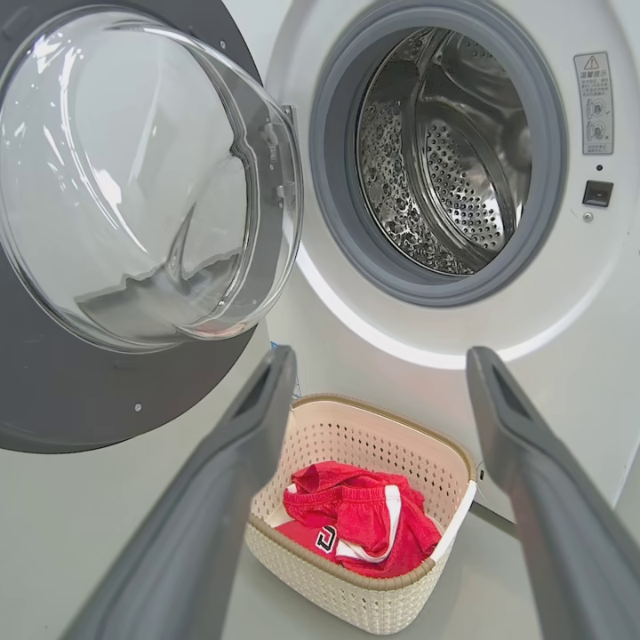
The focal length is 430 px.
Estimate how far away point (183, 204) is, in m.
0.346
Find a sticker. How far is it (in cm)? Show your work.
Position in the image: (595, 85)
Endpoints: (591, 53), (600, 154)
Size in pixels = sqrt((600 - 591)**2 + (154 - 53)**2) = 101 px
Physical size ~ 7.5 cm
Distance = focal length * physical size / size in pixels = 430 * 7.5 / 101 = 31.9 cm
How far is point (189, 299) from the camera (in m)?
0.357
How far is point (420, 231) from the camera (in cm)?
52.0
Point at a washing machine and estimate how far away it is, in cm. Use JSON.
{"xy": [81, 201], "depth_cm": 28.6}
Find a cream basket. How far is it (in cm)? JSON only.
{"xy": [346, 432], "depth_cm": 60.9}
